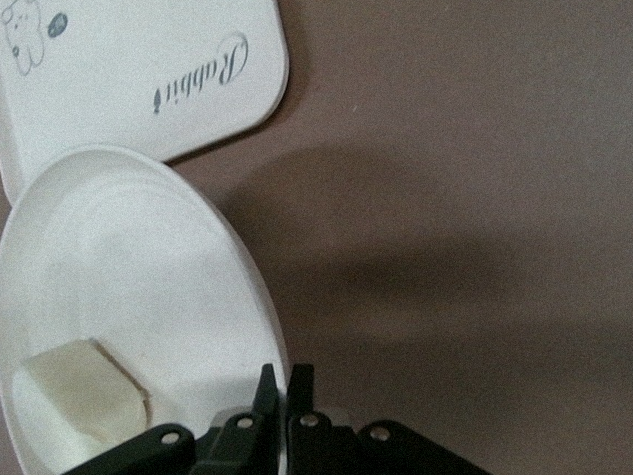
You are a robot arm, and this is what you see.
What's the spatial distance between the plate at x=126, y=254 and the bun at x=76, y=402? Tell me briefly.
2.8 inches or so.
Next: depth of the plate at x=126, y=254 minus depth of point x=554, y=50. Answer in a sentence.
The plate at x=126, y=254 is farther by 1.2 inches.
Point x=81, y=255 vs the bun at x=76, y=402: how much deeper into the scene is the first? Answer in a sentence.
Point x=81, y=255 is 1.5 inches farther back.
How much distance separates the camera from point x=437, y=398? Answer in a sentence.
It's 8.8 inches away.
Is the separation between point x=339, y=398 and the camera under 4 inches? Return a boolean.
False
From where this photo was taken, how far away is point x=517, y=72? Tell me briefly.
Looks like 7.5 inches.
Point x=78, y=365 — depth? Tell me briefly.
Depth: 8.1 inches.
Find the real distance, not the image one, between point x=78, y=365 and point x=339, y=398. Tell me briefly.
Looks like 5.5 inches.
